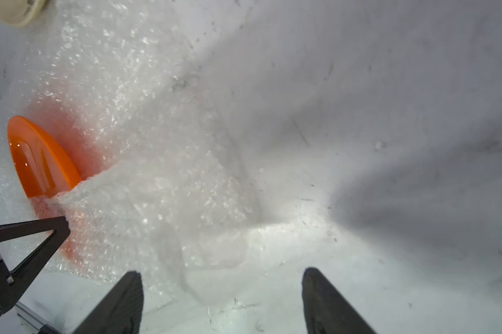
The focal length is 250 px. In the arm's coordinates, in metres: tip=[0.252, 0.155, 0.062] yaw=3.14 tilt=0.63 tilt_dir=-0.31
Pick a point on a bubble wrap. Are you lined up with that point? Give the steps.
Bubble wrap: at (161, 208)
Where the gripper would land if lowered vertically: (272, 222)
Error right in the image ≈ -0.085 m
Error up in the image ≈ -0.018 m, ignoring height (the point only appears above the landing spot because of the viewpoint)
Image right, in the arm's axes = (cos(yaw), sin(yaw)) = (cos(3.14), sin(3.14)) = (-1.000, 0.002)
Image up, in the arm's axes = (-sin(yaw), cos(yaw)) = (-0.002, -1.000)
Move = error right * image right + error up * image up = -0.085 * (-1.000, 0.002) + (-0.018) * (-0.002, -1.000) = (0.085, 0.018) m
Goal = tip + move = (0.252, 0.155) + (0.085, 0.018) = (0.337, 0.173) m
Distance to move = sqrt(0.085^2 + 0.018^2) = 0.087 m
Lined up (within 0.02 m)? 0.087 >= 0.02, so no
